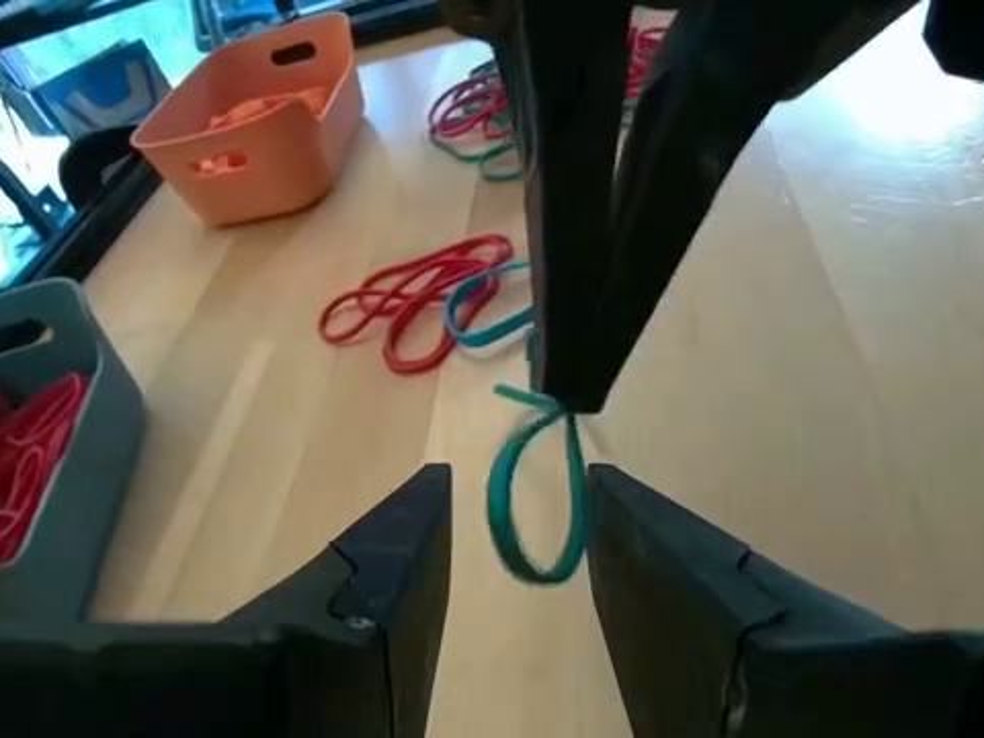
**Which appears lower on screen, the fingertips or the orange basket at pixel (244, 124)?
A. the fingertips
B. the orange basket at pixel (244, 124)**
A.

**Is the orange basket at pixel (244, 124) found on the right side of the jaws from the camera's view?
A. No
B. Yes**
A.

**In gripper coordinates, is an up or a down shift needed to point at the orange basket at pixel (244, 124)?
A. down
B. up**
B.

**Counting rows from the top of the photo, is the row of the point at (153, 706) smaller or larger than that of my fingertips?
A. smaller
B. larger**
B.

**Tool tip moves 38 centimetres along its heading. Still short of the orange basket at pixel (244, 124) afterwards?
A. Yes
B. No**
B.

